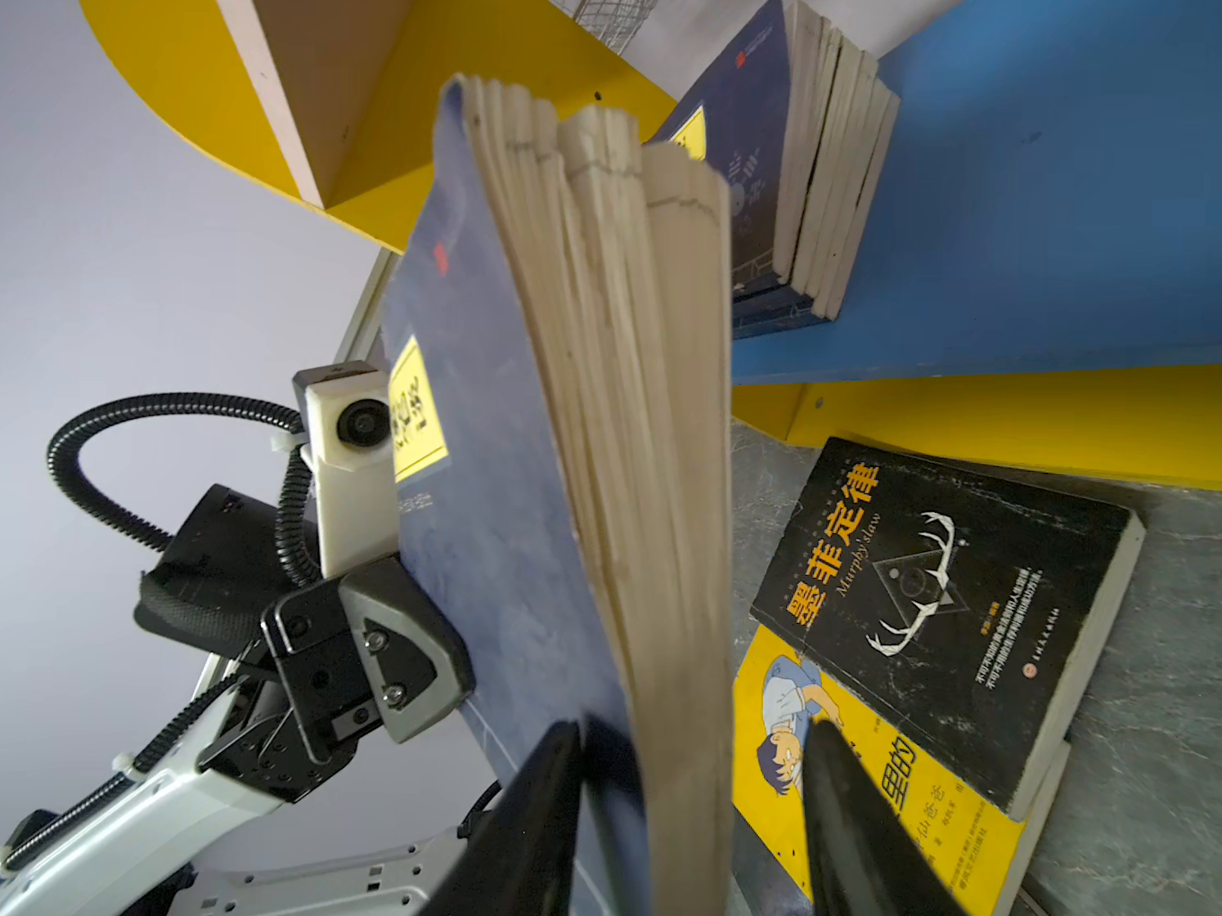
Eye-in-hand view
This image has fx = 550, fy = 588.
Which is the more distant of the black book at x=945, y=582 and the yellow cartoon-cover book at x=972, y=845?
the black book
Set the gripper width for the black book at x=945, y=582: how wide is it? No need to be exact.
15 cm
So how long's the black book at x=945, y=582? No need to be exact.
21 cm
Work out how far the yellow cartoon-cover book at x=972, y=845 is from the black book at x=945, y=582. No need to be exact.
12 cm
